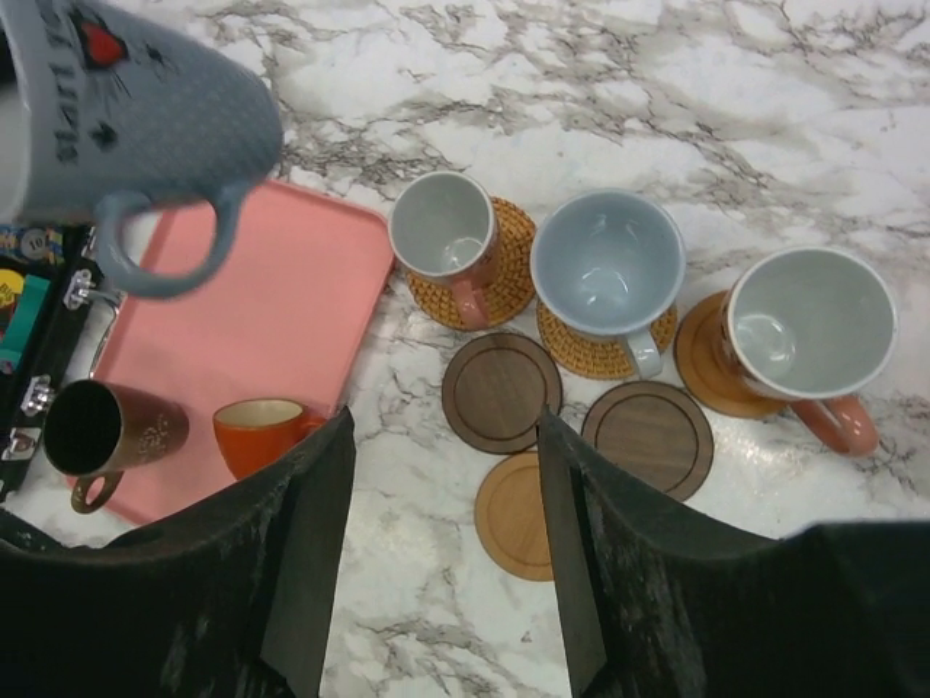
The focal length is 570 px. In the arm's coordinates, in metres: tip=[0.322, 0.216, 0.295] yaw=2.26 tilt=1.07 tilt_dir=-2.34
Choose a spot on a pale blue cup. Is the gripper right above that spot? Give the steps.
Pale blue cup: at (608, 253)
Going straight down, the gripper lands at: (534, 447)
Gap right in the picture: about 0.057 m
Gap up in the picture: about 0.126 m
Picture right, in the arm's axes = (cos(yaw), sin(yaw)) = (cos(2.26), sin(2.26)) = (-0.636, 0.772)
Picture up, in the arm's axes = (-sin(yaw), cos(yaw)) = (-0.772, -0.636)
Move = gap right * picture right + gap up * picture up = 0.057 * (-0.636, 0.772) + 0.126 * (-0.772, -0.636) = (-0.134, -0.036) m
New position = tip + move = (0.322, 0.216) + (-0.134, -0.036) = (0.188, 0.180) m
Length of the move = sqrt((-0.134)^2 + (-0.036)^2) = 0.139 m
Lined up (within 0.02 m)? 0.139 >= 0.02, so no
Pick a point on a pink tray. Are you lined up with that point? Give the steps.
Pink tray: at (276, 326)
Going straight down, the gripper lands at: (534, 447)
Gap right in the picture: about -0.209 m
Gap up in the picture: about 0.101 m
Picture right, in the arm's axes = (cos(yaw), sin(yaw)) = (cos(2.26), sin(2.26)) = (-0.636, 0.772)
Picture up, in the arm's axes = (-sin(yaw), cos(yaw)) = (-0.772, -0.636)
Move = gap right * picture right + gap up * picture up = -0.209 * (-0.636, 0.772) + 0.101 * (-0.772, -0.636) = (0.055, -0.226) m
New position = tip + move = (0.322, 0.216) + (0.055, -0.226) = (0.377, -0.010) m
Length of the move = sqrt(0.055^2 + (-0.226)^2) = 0.233 m
Lined up (within 0.02 m)? 0.233 >= 0.02, so no
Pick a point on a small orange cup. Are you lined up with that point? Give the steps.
Small orange cup: at (256, 429)
Going straight down, the gripper lands at: (534, 447)
Gap right in the picture: about -0.185 m
Gap up in the picture: about 0.013 m
Picture right, in the arm's axes = (cos(yaw), sin(yaw)) = (cos(2.26), sin(2.26)) = (-0.636, 0.772)
Picture up, in the arm's axes = (-sin(yaw), cos(yaw)) = (-0.772, -0.636)
Move = gap right * picture right + gap up * picture up = -0.185 * (-0.636, 0.772) + 0.013 * (-0.772, -0.636) = (0.108, -0.151) m
New position = tip + move = (0.322, 0.216) + (0.108, -0.151) = (0.430, 0.065) m
Length of the move = sqrt(0.108^2 + (-0.151)^2) = 0.186 m
Lined up (within 0.02 m)? 0.186 >= 0.02, so no
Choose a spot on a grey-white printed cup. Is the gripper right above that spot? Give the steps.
Grey-white printed cup: at (127, 119)
Going straight down, the gripper lands at: (534, 447)
Gap right in the picture: about -0.089 m
Gap up in the picture: about 0.087 m
Picture right, in the arm's axes = (cos(yaw), sin(yaw)) = (cos(2.26), sin(2.26)) = (-0.636, 0.772)
Picture up, in the arm's axes = (-sin(yaw), cos(yaw)) = (-0.772, -0.636)
Move = gap right * picture right + gap up * picture up = -0.089 * (-0.636, 0.772) + 0.087 * (-0.772, -0.636) = (-0.011, -0.124) m
New position = tip + move = (0.322, 0.216) + (-0.011, -0.124) = (0.311, 0.092) m
Length of the move = sqrt((-0.011)^2 + (-0.124)^2) = 0.124 m
Lined up (within 0.02 m)? 0.124 >= 0.02, so no
